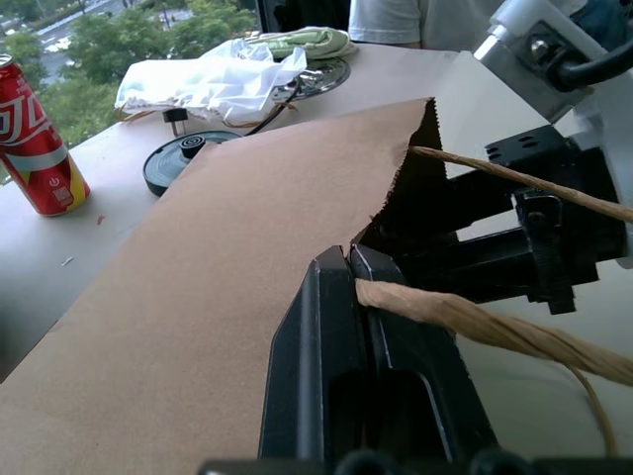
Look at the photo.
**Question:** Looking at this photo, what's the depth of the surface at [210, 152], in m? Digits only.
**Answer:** 0.240

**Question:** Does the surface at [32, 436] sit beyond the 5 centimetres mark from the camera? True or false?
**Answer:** true

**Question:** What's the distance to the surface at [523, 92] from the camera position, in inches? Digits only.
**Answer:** 5.2

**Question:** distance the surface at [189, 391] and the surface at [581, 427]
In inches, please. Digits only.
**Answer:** 7.9

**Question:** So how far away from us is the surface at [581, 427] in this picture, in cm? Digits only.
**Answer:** 19.8

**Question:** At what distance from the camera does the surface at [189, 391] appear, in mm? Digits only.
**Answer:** 110

